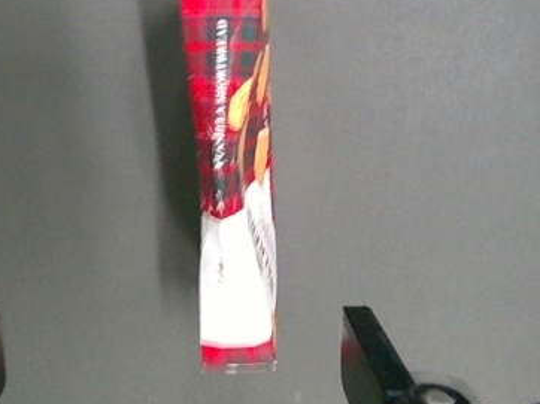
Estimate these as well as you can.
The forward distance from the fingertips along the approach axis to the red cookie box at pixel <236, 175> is 5.3 inches.
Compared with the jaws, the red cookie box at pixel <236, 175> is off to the right.
